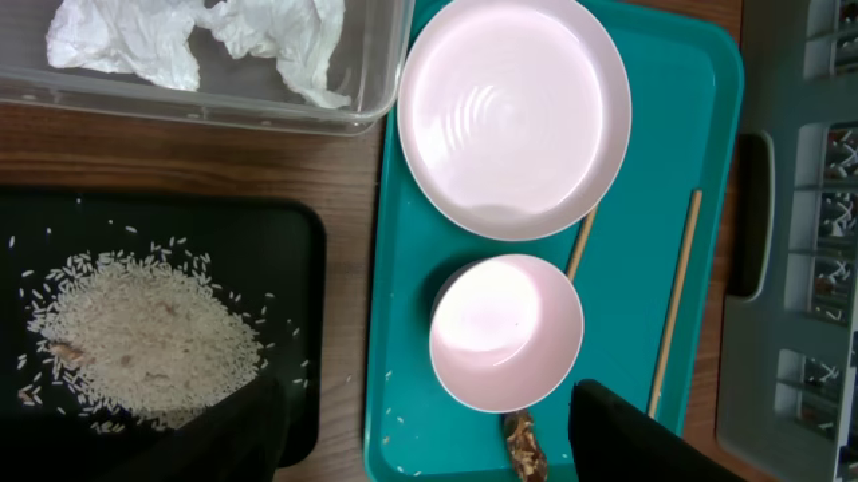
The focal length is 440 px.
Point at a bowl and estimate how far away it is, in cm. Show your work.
Pixel: (507, 316)
Opposite edges: (506, 256), (506, 411)
Span in pixels = 411 − 256 = 155 px
Real span ≈ 11.8 cm
Distance = focal length × real span / span in pixels = 440 × 11.8 / 155 = 33.5 cm
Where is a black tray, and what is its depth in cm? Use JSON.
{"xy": [260, 236], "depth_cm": 31.0}
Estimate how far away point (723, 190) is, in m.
0.39
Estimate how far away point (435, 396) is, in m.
0.36
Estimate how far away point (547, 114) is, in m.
0.34
